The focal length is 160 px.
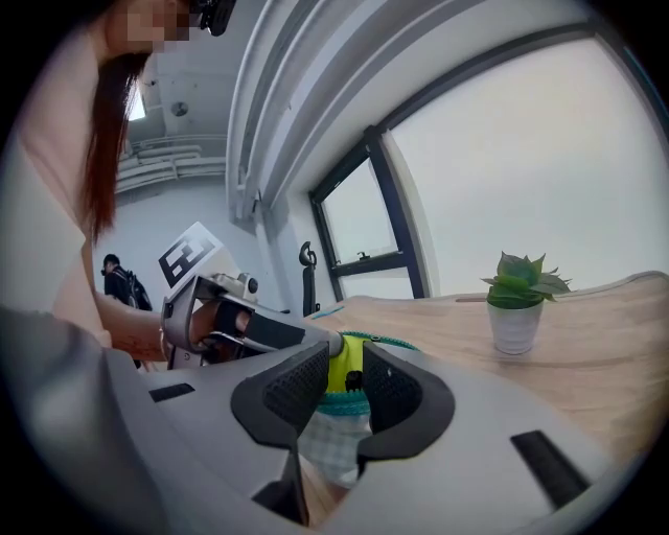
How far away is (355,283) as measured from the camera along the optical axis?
1.42 m

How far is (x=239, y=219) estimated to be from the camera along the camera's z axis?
2061 mm

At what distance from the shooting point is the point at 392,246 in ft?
3.47

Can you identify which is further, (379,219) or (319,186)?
(319,186)

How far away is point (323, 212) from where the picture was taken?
1.57 m

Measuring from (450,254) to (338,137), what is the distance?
1.03 m

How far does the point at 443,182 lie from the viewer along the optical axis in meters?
0.71

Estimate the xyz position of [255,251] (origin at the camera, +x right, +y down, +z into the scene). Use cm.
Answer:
(-123.4, -21.4, 212.0)

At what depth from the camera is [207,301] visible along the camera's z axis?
0.393 feet

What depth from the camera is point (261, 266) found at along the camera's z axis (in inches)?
83.53

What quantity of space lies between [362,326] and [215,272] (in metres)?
0.49

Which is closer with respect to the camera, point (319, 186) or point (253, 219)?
point (319, 186)

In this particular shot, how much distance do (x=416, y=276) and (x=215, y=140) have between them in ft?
10.10

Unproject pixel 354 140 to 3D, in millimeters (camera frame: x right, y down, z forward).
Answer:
(103, -905, 958)

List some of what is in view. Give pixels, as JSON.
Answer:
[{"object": "yellow-green pen", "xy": [345, 369]}]

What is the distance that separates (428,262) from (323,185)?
1166mm

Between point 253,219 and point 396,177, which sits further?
point 253,219

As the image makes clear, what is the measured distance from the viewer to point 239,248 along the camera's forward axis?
2011 mm
